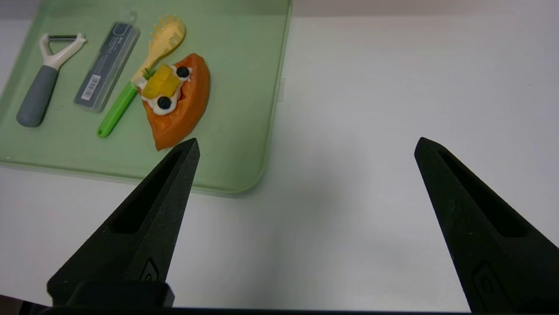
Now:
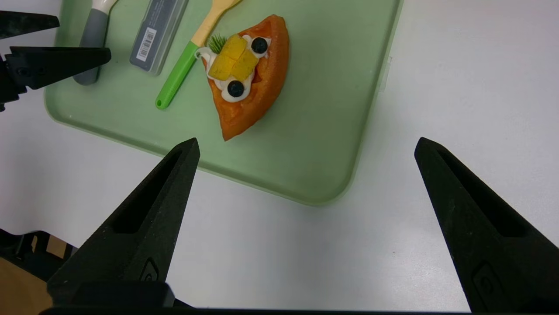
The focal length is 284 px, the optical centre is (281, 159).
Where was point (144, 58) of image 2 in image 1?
[88, 98]
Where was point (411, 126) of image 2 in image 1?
[304, 123]
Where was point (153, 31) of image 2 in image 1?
[98, 77]
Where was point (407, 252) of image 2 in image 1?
[316, 220]
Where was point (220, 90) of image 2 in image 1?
[152, 108]
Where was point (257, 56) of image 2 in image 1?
[181, 79]
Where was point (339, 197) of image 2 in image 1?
[257, 185]
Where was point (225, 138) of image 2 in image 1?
[158, 148]
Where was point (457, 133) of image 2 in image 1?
[336, 123]
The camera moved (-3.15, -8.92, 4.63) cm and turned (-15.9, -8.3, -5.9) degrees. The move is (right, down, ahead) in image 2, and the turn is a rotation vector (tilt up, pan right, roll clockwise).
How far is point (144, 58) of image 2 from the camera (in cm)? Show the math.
In image 1: (88, 98)
Lens distortion: small
Corrected for the turn = (88, 98) rotated by (15.9, 8.3, 5.9) degrees = (137, -1)
Disparity in y = -1 - 58 = -59 px
Pixels from centre = -1 - 159 = -160 px
Depth = (focal length · move down - pixels from centre · move ahead) / disparity = (284 · (-8.92) - (-160) · 4.63) / (-59) = (-2533.28 - (-740.8)) / (-59) = -1792.48 / (-59) = 30.4 cm
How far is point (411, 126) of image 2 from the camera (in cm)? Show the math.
In image 1: (304, 123)
Lens distortion: small
Corrected for the turn = (304, 123) rotated by (15.9, 8.3, 5.9) degrees = (358, 41)
Disparity in y = 41 - 126 = -85 px
Pixels from centre = 41 - 159 = -118 px
Depth = (focal length · move down - pixels from centre · move ahead) / disparity = (284 · (-8.92) - (-118) · 4.63) / (-85) = (-2533.28 - (-546.34)) / (-85) = -1986.94 / (-85) = 23.4 cm
